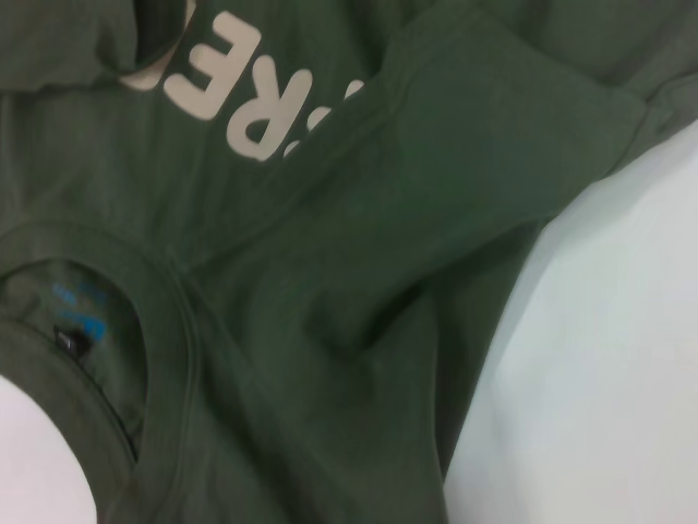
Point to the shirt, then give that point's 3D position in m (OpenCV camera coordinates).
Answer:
[361, 250], at (0.003, -0.006, 0.302)

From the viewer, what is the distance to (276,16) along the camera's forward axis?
346 mm

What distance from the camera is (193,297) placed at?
323mm

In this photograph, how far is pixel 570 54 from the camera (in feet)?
0.962

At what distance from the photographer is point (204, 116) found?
34.6cm

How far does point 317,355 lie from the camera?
296 mm

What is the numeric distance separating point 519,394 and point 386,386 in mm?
55

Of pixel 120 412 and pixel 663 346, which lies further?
pixel 120 412

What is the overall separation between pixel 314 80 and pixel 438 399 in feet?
0.548

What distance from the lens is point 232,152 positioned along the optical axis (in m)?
0.336

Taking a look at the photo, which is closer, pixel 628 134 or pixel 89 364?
pixel 628 134

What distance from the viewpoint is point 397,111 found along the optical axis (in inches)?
12.32

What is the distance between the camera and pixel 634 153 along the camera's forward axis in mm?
274

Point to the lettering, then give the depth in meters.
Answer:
(286, 107), 0.333 meters

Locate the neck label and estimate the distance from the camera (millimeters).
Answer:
(73, 340), 336 millimeters

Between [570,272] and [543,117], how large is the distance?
6.8cm

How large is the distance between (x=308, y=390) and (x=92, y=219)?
0.499ft

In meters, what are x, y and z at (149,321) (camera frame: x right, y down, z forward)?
(-0.101, 0.028, 0.327)

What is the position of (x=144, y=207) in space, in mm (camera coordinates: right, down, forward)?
(-109, -29, 343)
